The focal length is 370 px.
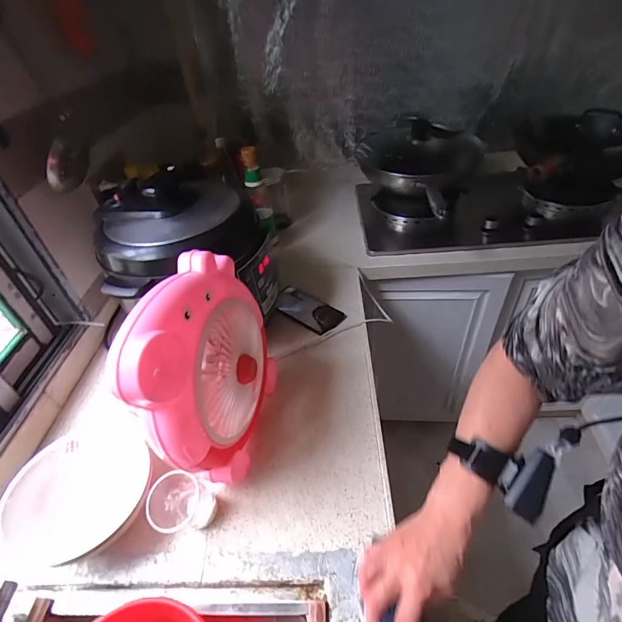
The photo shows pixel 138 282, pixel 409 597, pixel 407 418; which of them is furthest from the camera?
pixel 407 418

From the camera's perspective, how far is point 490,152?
4.319ft

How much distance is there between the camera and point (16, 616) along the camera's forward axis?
426 mm

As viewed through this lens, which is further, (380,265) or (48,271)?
(380,265)

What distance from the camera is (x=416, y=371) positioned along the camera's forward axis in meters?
1.20

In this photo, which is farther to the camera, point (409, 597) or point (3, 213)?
point (3, 213)

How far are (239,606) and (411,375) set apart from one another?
0.91 meters

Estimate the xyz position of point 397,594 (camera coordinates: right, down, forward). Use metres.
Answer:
(0.087, 0.285, 0.372)

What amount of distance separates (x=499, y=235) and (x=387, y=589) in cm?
85.7

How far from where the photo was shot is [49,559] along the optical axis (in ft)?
1.50

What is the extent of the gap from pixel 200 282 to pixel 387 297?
68.3 centimetres

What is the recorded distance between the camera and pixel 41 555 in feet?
1.49

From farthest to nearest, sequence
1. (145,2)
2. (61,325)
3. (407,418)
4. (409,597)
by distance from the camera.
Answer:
(407,418)
(145,2)
(61,325)
(409,597)

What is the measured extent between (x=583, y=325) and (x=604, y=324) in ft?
0.09

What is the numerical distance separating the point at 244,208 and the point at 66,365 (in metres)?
0.43

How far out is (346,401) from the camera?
1.999 ft

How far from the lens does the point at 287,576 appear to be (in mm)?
435

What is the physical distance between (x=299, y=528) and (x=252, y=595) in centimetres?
8.6

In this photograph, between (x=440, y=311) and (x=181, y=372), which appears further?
(x=440, y=311)

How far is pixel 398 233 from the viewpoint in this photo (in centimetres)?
106.7

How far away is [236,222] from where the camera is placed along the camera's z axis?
0.59m

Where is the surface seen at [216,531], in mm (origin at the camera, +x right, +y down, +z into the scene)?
(-123, 284, 477)

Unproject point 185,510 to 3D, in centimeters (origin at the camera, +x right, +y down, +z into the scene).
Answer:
(-16.4, 26.1, 48.4)
